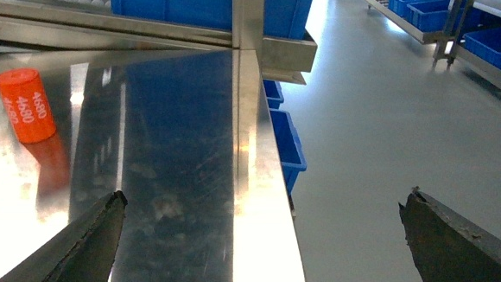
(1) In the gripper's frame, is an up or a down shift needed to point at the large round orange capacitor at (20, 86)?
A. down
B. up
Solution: A
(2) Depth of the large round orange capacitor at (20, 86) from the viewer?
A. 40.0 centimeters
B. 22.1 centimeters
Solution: A
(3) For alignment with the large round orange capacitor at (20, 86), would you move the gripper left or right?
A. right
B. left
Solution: B
